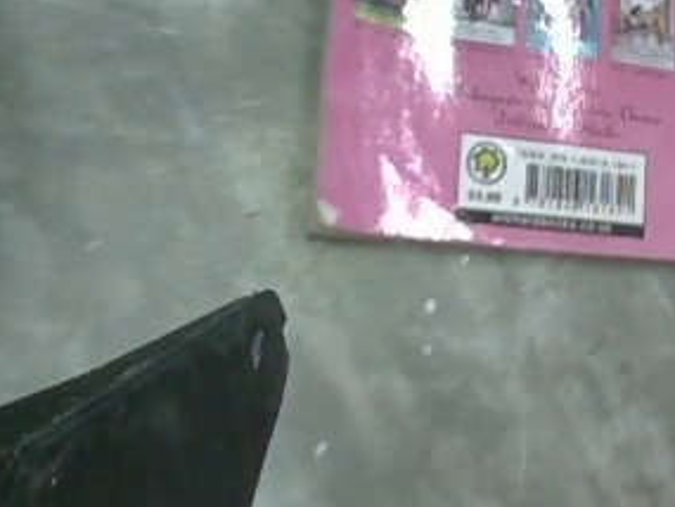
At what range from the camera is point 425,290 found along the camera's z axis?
27.3 cm

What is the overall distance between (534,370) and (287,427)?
6.4 centimetres

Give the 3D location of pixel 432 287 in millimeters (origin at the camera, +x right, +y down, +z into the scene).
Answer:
(25, 9, 274)

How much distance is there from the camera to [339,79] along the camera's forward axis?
10.72 inches

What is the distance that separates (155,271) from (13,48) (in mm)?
62

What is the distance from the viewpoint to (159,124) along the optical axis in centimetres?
27.1

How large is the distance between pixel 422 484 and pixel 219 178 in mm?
92

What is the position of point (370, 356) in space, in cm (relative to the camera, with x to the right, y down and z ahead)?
(0.9, 2.6, 27.0)

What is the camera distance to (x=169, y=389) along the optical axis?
0.123 meters

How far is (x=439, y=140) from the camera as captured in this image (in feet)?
0.892

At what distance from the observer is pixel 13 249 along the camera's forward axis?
265mm

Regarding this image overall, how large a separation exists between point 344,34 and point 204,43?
34mm

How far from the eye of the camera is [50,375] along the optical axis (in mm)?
263

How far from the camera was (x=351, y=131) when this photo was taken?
10.65 inches

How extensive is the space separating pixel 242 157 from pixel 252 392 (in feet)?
0.439

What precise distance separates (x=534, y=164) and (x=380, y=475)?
90 mm

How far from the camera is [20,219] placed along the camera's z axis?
26.6cm

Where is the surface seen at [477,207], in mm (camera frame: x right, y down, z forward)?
(37, -12, 272)
